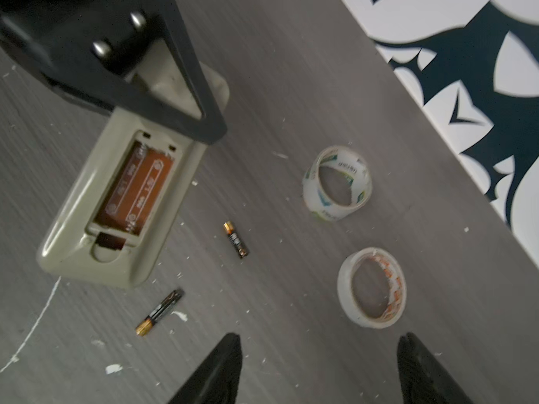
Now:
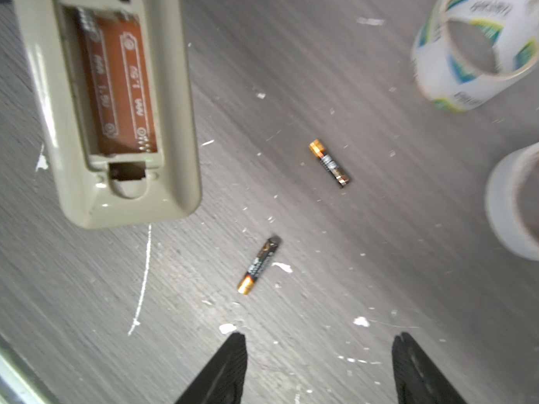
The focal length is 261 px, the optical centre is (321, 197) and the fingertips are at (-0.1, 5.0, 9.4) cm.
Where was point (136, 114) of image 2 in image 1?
[135, 205]
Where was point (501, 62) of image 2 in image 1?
[352, 197]
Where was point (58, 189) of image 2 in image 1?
[48, 237]
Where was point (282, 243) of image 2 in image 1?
[184, 295]
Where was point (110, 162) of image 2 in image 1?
[102, 232]
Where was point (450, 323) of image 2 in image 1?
[303, 371]
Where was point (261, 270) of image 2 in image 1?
[161, 316]
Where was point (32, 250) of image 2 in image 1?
out of view
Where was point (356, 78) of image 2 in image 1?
[264, 187]
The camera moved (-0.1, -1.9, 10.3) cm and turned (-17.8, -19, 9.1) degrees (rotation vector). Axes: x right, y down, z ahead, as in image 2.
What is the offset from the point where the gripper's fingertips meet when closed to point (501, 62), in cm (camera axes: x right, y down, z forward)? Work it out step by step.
Match in image 1: (352, 197)
Lens distortion: small
With the camera's turn undone = (352, 197) rotated by (17.8, 19, -9.1) degrees = (444, 95)
Disparity in x = 444 - 501 = -57 px
Pixels from centre = 444 - 321 = 123 px
Depth = (focal length * move right - pixels from centre * move ahead) / disparity = (261 * (-0.1) - 123 * 10.3) / (-57) = (-26.1 - 1266.9) / (-57) = -1293 / (-57) = 22.7 cm
Right of the camera ~ 15.7 cm
Down from the camera ~ -11.1 cm
Offset = (right, down, depth) - fingertips = (15.7, -11.1, 22.7) - (-0.1, 5.0, 9.4) = (15.8, -16.1, 13.3) cm
Is that point where the fingertips would close? no
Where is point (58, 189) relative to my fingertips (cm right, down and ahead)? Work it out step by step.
Match in image 1: (48, 237)
Lens distortion: small
With the camera's turn undone = (48, 237) rotated by (17.8, 19, -9.1) degrees = (190, 182)
Disparity in x = 190 - 58 = 132 px
Pixels from centre = 190 - 321 = -131 px
Depth = (focal length * move right - pixels from centre * move ahead) / disparity = (261 * (-0.1) - (-131) * 10.3) / 132 = (-26.1 - (-1349.3)) / 132 = 1323.2 / 132 = 10.0 cm
Right of the camera = (x - centre x) * depth / focal length = (58 - 321) * 10.0 / 261 = -10.1 cm
Down from the camera = (y - centre y) * depth / focal length = (189 - 197) * 10.0 / 261 = -0.3 cm
Offset = (right, down, depth) - fingertips = (-10.1, -0.3, 10.0) - (-0.1, 5.0, 9.4) = (-10.0, -5.3, 0.6) cm
Is that point where the fingertips would close? no
